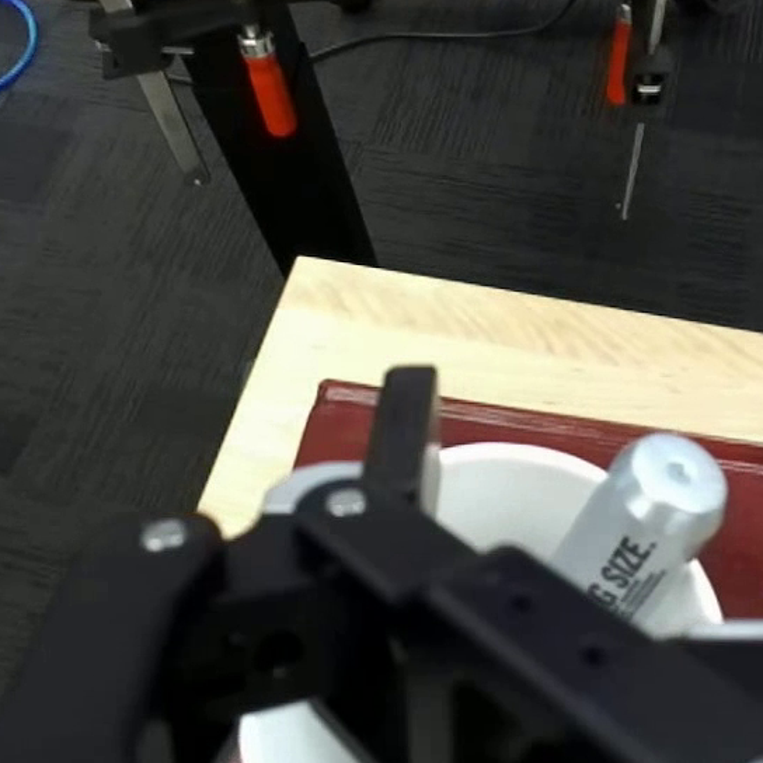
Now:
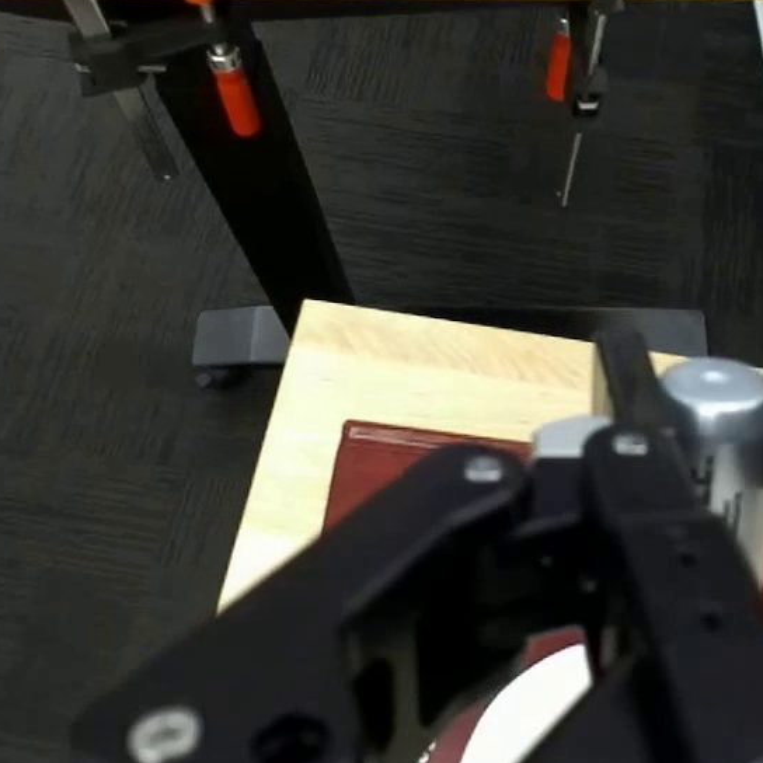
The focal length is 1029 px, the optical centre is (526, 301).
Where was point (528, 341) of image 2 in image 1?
[558, 308]
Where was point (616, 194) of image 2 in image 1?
[689, 251]
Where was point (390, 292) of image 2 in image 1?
hidden
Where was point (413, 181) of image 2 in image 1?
[476, 234]
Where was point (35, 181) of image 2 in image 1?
[96, 227]
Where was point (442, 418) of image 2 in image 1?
[450, 394]
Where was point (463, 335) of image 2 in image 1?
[482, 300]
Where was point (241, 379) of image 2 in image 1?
hidden
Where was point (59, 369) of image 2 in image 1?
[103, 415]
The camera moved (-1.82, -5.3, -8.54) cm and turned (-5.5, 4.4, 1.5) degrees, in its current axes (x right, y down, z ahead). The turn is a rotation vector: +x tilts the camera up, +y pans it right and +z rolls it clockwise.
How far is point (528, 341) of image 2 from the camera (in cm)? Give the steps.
Match in image 1: (558, 308)
Lens distortion: small
Corrected for the turn = (558, 308) rotated by (5.5, -4.4, -1.5) degrees = (478, 209)
Shift in y = 209 - 341 = -132 px
Pixels from centre = 209 - 301 = -92 px
Depth = (focal length * move down - pixels from centre * move ahead) / shift = (1029 * (-5.3) - (-92) * (-8.54)) / (-132) = (-5453.7 - 785.68) / (-132) = -6239.38 / (-132) = 47.3 cm
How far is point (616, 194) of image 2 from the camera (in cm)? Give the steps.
Match in image 1: (689, 251)
Lens distortion: small
Corrected for the turn = (689, 251) rotated by (5.5, -4.4, -1.5) degrees = (607, 149)
Shift in y = 149 - 194 = -45 px
Pixels from centre = 149 - 301 = -152 px
Depth = (focal length * move down - pixels from centre * move ahead) / shift = (1029 * (-5.3) - (-152) * (-8.54)) / (-45) = (-5453.7 - 1298.08) / (-45) = -6751.78 / (-45) = 150.0 cm
